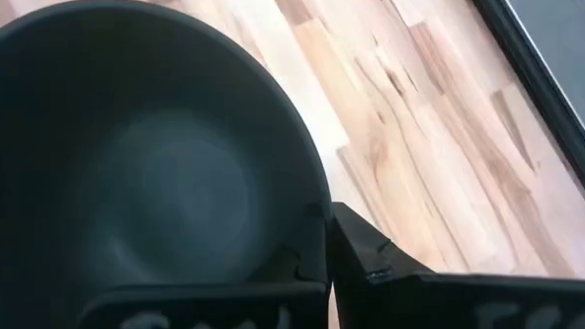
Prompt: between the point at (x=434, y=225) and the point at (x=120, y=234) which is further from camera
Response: point at (x=434, y=225)

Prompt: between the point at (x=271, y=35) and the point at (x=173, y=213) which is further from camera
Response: point at (x=271, y=35)

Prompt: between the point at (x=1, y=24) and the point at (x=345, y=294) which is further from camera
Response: point at (x=1, y=24)

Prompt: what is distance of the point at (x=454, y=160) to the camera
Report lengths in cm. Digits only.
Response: 36.6

